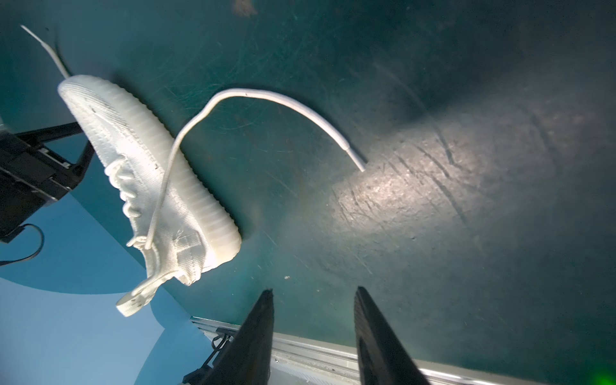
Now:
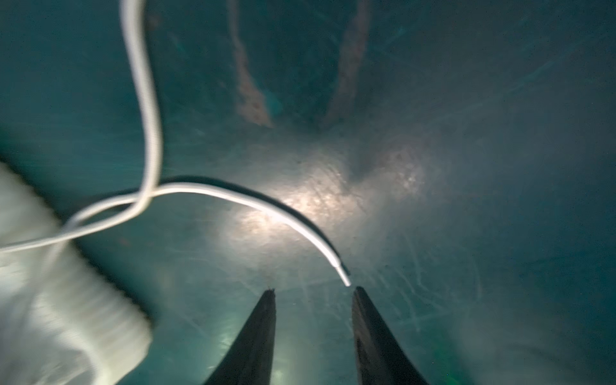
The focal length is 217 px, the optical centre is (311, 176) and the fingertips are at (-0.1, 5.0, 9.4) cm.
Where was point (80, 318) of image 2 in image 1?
[194, 209]
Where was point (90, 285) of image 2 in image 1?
[198, 190]
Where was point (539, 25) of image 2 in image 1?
out of view
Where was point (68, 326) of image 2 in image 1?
[188, 212]
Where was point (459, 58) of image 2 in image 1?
out of view
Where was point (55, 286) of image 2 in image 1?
[179, 185]
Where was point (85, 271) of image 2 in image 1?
[195, 181]
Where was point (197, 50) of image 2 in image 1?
out of view
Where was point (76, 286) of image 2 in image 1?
[191, 189]
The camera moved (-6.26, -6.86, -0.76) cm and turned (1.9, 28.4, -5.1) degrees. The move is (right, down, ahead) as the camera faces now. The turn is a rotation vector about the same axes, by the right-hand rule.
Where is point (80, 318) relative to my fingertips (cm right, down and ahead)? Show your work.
Same point in image 1: (194, 209)
Lens distortion: small
Corrected for the turn = (194, 209) rotated by (-1.9, -28.4, 5.1) degrees = (-27, 215)
Disparity in x = -27 - 80 = -107 px
Pixels from centre = -27 - 311 = -338 px
Depth = (focal length · move right - pixels from centre · move ahead) / disparity = (217 · (-6.26) - (-338) · (-0.76)) / (-107) = (-1358.42 - 256.88) / (-107) = -1615.3 / (-107) = 15.1 cm
Right of the camera ≈ -16.1 cm
Down from the camera ≈ 9.3 cm
From the fingertips = (right, down, depth) - fingertips = (-16.1, 9.3, 15.1) - (-0.1, 5.0, 9.4) = (-16.0, 4.3, 5.7) cm
Between the fingers? no
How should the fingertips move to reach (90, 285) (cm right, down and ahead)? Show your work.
Same point in image 1: (198, 190)
Lens distortion: small
Corrected for the turn = (198, 190) rotated by (-1.9, -28.4, 5.1) degrees = (-12, 185)
Disparity in x = -12 - 90 = -102 px
Pixels from centre = -12 - 311 = -323 px
Depth = (focal length · move right - pixels from centre · move ahead) / disparity = (217 · (-6.26) - (-323) · (-0.76)) / (-102) = (-1358.42 - 245.48) / (-102) = -1603.9 / (-102) = 15.7 cm
Right of the camera ≈ -16.0 cm
Down from the camera ≈ 7.4 cm
From the fingertips = (right, down, depth) - fingertips = (-16.0, 7.4, 15.7) - (-0.1, 5.0, 9.4) = (-15.9, 2.4, 6.3) cm
Between the fingers? no
